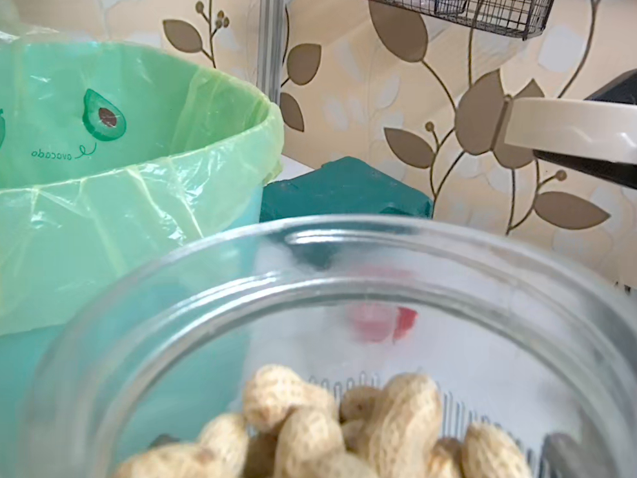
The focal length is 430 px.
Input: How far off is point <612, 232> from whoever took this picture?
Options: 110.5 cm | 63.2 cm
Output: 63.2 cm
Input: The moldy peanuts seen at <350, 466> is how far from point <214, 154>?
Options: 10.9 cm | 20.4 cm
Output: 20.4 cm
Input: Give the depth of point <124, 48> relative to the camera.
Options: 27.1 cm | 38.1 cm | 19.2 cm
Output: 38.1 cm
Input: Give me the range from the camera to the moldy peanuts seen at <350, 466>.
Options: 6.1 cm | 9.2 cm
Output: 6.1 cm
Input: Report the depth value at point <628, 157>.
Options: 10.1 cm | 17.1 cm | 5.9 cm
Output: 17.1 cm
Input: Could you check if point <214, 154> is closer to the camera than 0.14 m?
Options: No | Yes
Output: No
